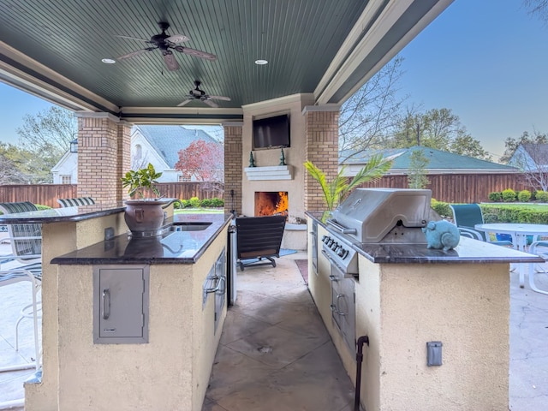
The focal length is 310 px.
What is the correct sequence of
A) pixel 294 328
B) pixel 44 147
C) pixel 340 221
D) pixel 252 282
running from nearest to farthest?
pixel 340 221, pixel 294 328, pixel 252 282, pixel 44 147

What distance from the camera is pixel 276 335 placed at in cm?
257

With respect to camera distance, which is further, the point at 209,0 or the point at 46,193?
the point at 46,193

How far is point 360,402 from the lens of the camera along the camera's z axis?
166 centimetres

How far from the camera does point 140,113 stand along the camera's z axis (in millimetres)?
6734

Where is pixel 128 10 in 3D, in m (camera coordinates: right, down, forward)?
(-1.45, -1.95, 3.09)

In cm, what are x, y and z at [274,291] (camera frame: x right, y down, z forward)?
(1, 102, 367)

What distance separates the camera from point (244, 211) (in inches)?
266

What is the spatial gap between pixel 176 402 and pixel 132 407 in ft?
0.65

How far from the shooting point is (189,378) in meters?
1.37

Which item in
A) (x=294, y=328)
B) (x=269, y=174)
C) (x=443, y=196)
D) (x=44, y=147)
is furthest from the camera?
(x=44, y=147)

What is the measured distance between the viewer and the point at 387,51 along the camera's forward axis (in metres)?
3.31

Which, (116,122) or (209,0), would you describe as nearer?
(209,0)

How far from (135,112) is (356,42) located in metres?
5.13

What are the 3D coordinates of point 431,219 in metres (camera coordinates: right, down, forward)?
(0.86, 0.08, 1.69)

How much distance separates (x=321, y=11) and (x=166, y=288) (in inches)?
118

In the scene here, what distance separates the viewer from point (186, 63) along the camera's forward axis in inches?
172

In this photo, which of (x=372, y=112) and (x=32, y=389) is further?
(x=372, y=112)

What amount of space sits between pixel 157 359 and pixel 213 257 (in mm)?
789

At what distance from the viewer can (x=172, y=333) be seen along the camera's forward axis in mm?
1357

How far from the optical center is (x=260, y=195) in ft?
21.8

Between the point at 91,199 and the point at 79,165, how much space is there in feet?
3.81

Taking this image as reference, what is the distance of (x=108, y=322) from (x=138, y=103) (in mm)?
6062
